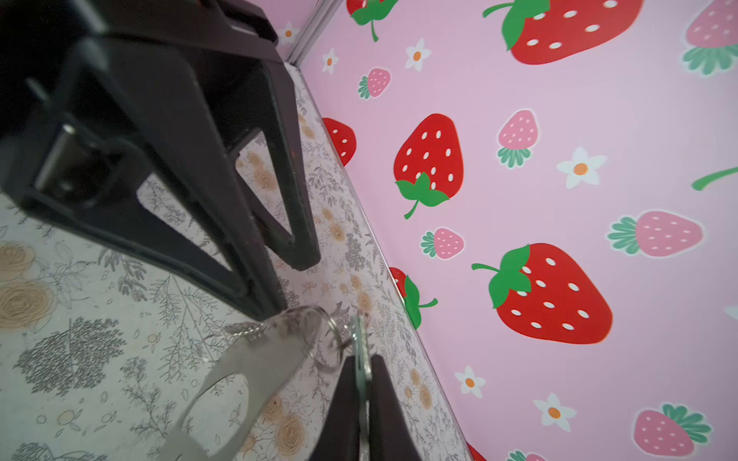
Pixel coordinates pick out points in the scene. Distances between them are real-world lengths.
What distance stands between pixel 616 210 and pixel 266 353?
22.33 inches

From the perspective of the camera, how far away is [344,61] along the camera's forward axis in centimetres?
69.8

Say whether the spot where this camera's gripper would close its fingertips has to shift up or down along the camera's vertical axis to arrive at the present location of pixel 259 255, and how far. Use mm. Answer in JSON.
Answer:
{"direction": "up", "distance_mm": 41}

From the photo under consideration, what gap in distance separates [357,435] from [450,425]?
610 mm

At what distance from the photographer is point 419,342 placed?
0.590m

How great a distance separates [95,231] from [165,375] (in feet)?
0.868

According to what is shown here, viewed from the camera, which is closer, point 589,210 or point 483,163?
point 589,210

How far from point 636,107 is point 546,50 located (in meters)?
0.163

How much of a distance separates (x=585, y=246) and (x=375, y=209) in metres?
0.427

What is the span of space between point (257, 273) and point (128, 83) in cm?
5.4

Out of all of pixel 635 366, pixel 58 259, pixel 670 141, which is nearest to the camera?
pixel 58 259

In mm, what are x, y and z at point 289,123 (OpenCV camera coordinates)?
(-32, -40, 109)

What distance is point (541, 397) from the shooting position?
0.488 meters

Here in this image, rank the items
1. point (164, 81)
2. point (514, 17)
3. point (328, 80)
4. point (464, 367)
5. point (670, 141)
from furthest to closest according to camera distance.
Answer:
point (328, 80) → point (464, 367) → point (514, 17) → point (670, 141) → point (164, 81)

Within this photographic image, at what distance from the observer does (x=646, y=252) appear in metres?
0.395

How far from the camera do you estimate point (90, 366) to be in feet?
0.761

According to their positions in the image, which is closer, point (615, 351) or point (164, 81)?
point (164, 81)

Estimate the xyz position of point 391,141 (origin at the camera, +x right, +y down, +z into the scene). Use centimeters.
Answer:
(6.6, -19.1, 63.5)

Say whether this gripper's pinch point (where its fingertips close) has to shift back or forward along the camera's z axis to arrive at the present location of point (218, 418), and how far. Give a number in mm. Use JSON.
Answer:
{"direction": "forward", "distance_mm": 184}

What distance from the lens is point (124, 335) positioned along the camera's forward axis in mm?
256

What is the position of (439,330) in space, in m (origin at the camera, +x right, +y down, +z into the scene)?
(0.173, 0.229, 0.595)

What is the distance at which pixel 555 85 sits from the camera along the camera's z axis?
17.55 inches

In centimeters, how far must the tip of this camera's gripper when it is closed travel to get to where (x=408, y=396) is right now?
47.6

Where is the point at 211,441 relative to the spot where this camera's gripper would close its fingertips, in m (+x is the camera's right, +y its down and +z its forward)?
(-0.158, 0.160, 0.172)

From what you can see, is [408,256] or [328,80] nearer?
[408,256]

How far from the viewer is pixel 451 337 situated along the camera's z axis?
0.580m

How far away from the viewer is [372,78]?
652 mm
